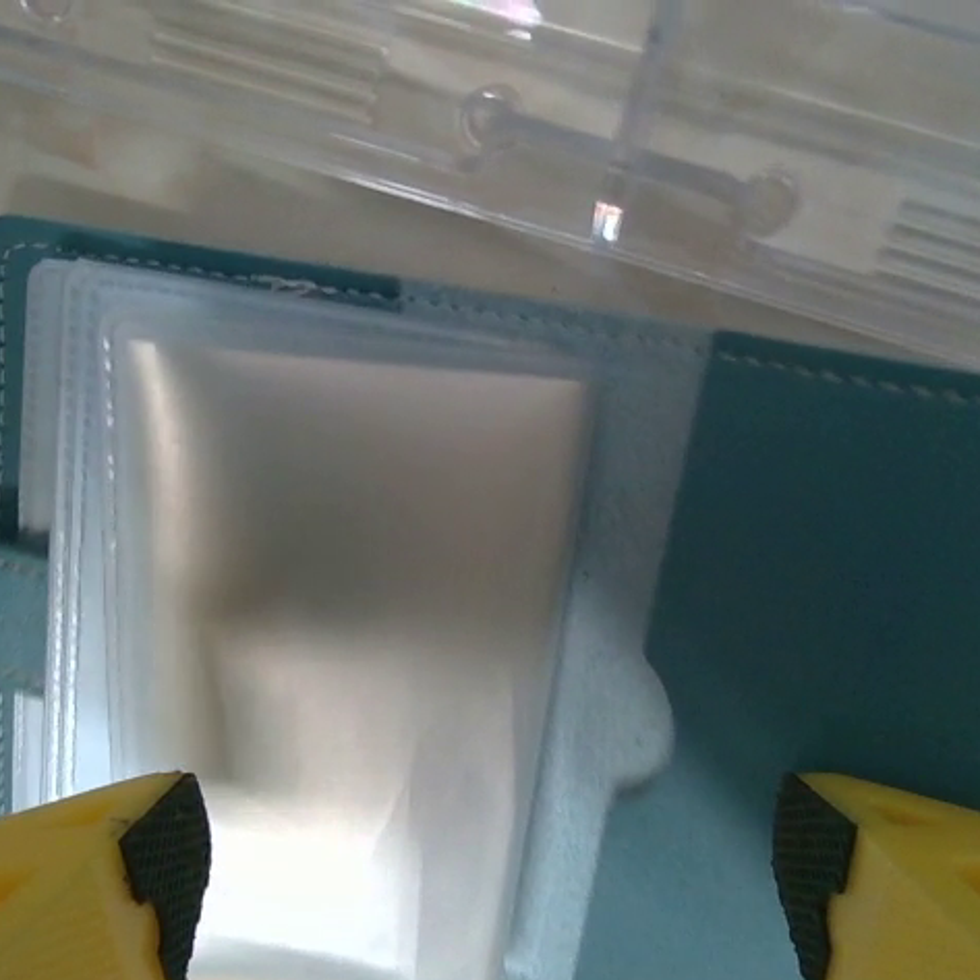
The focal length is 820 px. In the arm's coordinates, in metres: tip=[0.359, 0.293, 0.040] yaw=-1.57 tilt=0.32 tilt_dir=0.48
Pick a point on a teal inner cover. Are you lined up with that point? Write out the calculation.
Teal inner cover: pixel (923, 601)
Going straight down, the gripper lands at: (509, 750)
Offset right in the picture ≈ 0.050 m
Offset up in the picture ≈ 0.023 m
Picture right, in the arm's axes = (cos(yaw), sin(yaw)) = (cos(-1.57), sin(-1.57)) = (0.001, -1.000)
Picture up, in the arm's axes = (-sin(yaw), cos(yaw)) = (1.000, 0.001)
Move = offset right × picture right + offset up × picture up = 0.050 × (0.001, -1.000) + 0.023 × (1.000, 0.001) = (0.023, -0.050) m
New position = tip + move = (0.359, 0.293) + (0.023, -0.050) = (0.382, 0.243) m
Length of the move = √(0.023² + (-0.050)²) = 0.055 m
Lined up (within 0.02 m)? 0.055 ≥ 0.02, so no
